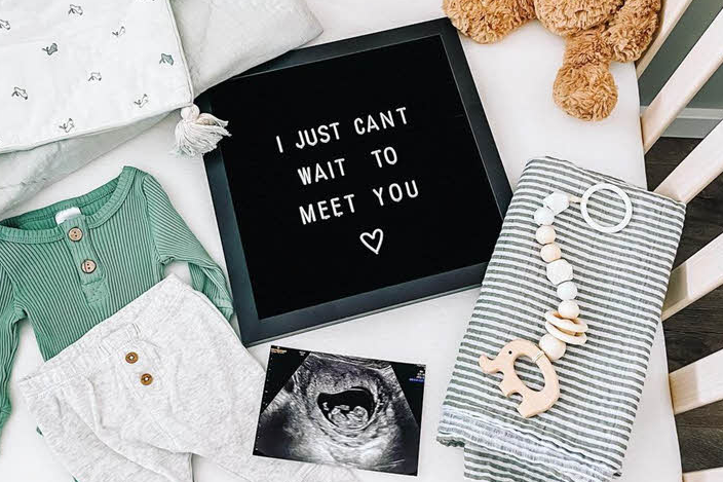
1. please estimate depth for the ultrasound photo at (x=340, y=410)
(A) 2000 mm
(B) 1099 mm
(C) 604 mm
B
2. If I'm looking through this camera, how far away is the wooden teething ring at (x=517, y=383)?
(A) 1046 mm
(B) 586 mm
A
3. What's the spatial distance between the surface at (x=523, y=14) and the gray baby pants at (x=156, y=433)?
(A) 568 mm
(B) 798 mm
A
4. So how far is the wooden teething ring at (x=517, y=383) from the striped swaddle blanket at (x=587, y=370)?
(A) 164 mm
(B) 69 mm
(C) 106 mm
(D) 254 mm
B
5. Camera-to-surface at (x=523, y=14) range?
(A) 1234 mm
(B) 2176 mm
A
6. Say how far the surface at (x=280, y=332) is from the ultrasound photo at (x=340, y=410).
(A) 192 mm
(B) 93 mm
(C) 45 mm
B
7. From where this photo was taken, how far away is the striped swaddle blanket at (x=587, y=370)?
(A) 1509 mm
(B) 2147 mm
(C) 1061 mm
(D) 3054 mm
C
